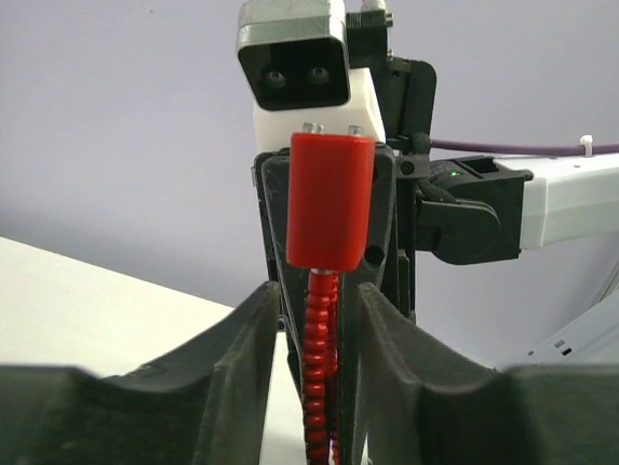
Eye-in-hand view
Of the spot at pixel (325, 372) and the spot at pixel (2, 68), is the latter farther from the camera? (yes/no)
Yes
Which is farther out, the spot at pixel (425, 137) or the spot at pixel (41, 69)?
The spot at pixel (41, 69)
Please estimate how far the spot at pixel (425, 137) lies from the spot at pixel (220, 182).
45.5 cm
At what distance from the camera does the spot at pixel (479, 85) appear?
57.0 cm
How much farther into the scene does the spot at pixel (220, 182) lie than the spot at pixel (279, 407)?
16.9 cm
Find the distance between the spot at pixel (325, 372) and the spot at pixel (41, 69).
70.5 cm
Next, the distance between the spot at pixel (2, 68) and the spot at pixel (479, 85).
68.8 cm
